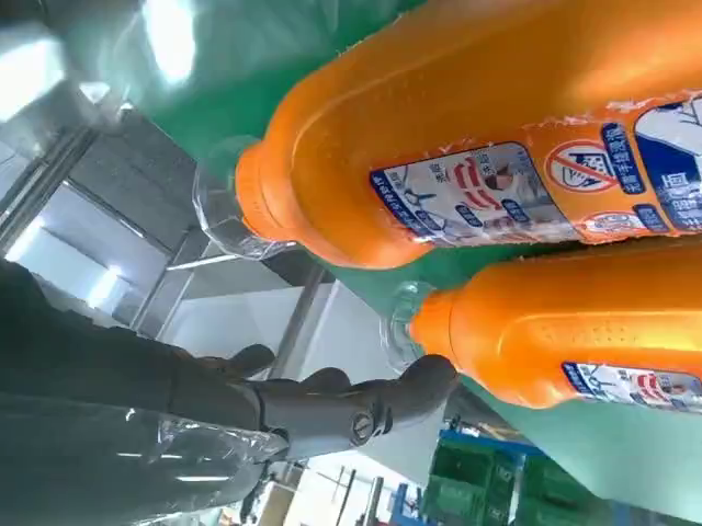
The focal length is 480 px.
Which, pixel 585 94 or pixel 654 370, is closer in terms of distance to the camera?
pixel 585 94

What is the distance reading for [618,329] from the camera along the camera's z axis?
0.194 metres

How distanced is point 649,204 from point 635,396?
0.414 ft

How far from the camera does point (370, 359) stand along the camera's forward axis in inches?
54.90

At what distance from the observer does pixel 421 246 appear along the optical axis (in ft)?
0.557

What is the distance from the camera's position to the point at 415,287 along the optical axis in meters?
0.317

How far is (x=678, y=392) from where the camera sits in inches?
7.41

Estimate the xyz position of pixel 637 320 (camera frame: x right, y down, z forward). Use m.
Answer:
(0.110, 0.022, 0.188)

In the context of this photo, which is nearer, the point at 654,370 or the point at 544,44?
the point at 544,44

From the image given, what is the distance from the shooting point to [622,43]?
3.75 inches

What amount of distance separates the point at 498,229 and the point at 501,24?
2.18 inches

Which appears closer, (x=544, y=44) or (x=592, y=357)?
(x=544, y=44)

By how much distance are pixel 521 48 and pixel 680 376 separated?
0.479 ft

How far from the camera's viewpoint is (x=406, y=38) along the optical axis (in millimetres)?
132

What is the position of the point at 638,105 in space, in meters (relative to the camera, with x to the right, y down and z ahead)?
(0.057, -0.031, 0.097)

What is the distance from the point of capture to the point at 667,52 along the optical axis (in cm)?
9.1

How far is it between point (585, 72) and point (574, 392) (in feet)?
0.556

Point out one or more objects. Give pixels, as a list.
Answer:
- orange bottle (558,121)
- red circle-and-slash prohibition sign (577,163)
